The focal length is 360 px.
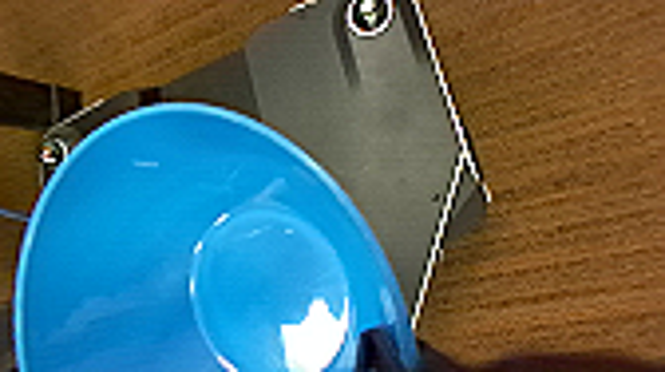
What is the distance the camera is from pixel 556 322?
1.928 ft

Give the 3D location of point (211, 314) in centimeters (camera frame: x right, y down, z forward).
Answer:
(-6.4, 6.9, 19.1)

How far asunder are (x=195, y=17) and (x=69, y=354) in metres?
0.813

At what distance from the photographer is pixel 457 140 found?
383mm

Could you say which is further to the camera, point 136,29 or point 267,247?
point 136,29

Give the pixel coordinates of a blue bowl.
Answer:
(199, 259)

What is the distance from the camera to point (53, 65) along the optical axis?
95.1 cm

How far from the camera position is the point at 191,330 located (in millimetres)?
188

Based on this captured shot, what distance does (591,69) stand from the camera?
0.572m

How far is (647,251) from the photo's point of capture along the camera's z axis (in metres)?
0.546

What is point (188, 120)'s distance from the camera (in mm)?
149

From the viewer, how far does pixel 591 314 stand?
1.891 ft

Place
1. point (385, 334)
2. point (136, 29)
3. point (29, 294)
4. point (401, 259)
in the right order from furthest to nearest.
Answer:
point (136, 29)
point (401, 259)
point (29, 294)
point (385, 334)

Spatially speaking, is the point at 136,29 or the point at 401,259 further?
the point at 136,29

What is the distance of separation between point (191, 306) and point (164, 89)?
0.484 meters

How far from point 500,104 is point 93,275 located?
618 mm

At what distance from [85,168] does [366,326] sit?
14.1 centimetres

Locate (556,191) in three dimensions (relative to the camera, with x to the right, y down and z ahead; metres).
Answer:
(0.371, 0.010, 0.591)
